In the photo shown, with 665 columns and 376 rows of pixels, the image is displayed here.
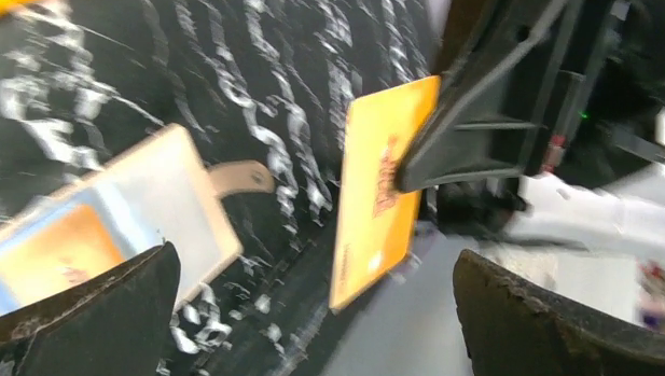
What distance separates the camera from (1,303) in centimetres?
21.6

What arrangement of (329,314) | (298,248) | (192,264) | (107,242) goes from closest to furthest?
1. (107,242)
2. (192,264)
3. (298,248)
4. (329,314)

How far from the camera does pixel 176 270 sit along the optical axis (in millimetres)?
145

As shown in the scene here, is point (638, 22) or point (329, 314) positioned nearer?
point (638, 22)

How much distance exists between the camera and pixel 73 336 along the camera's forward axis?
0.08 metres

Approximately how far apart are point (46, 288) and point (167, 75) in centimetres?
14.8

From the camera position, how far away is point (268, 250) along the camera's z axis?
385mm

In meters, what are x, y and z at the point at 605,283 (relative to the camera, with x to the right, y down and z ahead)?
(1.515, 0.534, 2.603)

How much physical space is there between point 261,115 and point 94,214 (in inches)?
6.31

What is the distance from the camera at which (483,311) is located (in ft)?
0.40

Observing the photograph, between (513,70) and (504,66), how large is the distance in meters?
0.02

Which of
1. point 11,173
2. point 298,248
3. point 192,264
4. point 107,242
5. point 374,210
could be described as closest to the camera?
point 374,210

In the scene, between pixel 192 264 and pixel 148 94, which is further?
pixel 192 264

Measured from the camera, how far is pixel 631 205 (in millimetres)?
423

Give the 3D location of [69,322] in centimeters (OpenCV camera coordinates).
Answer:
(-4.8, 2.5, 8.3)

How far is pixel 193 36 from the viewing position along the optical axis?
1.044 feet

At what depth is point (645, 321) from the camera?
2.83 metres

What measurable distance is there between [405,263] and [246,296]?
0.28 m

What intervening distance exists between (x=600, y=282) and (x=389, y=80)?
8.297 feet

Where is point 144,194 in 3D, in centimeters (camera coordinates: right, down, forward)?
(-11.4, 0.4, 28.0)

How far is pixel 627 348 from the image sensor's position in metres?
0.07

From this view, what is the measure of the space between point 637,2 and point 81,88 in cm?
29.1
